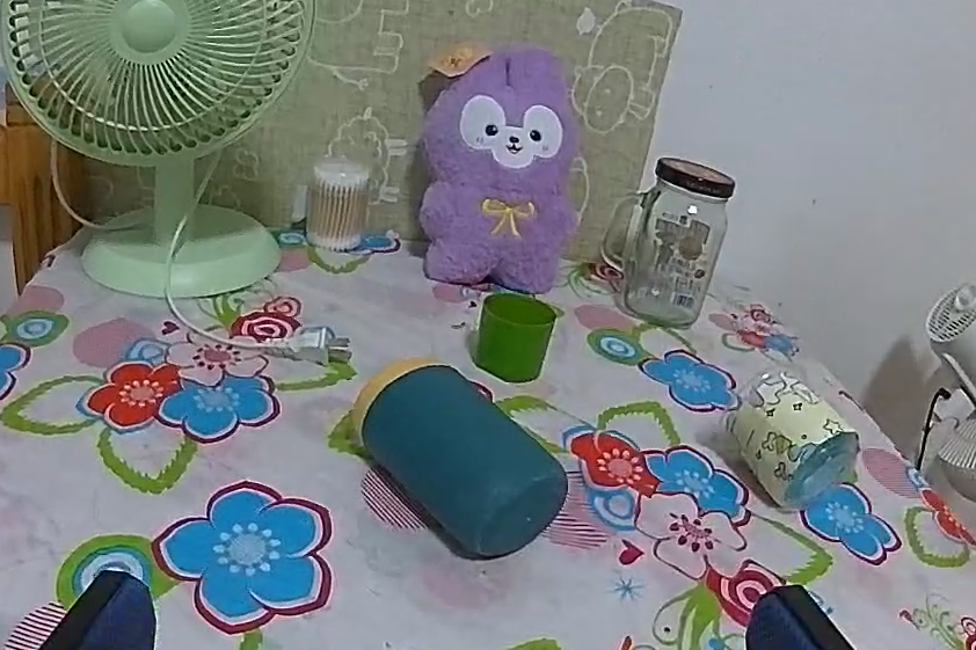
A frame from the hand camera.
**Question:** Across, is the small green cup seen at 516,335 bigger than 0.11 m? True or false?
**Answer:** false

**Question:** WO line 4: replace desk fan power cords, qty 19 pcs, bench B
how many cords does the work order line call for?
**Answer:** 19 pcs

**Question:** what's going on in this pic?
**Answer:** A gripper is facing a table with a flowery cloth, where a fan, a purple plush toy and several containers are set out.

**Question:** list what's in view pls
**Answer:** Desk fan, cotton swabs, purple plush, handled jar, green cup, teal container, patterned cup and another fan at the right edge.

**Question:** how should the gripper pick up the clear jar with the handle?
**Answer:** Gently, it looks like glass

